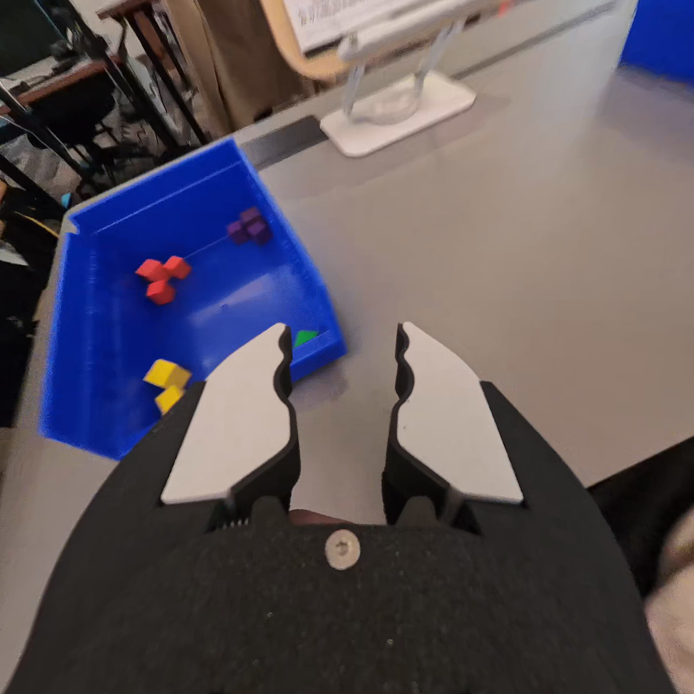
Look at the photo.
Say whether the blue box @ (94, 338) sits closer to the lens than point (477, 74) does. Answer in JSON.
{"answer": true}
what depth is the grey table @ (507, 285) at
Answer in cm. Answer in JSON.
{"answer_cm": 28.6}
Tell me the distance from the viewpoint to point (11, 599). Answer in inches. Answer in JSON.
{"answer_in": 9.7}
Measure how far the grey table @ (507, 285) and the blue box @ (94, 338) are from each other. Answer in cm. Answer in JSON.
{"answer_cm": 39.5}
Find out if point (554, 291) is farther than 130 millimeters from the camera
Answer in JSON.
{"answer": true}
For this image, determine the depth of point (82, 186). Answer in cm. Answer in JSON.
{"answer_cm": 227.0}
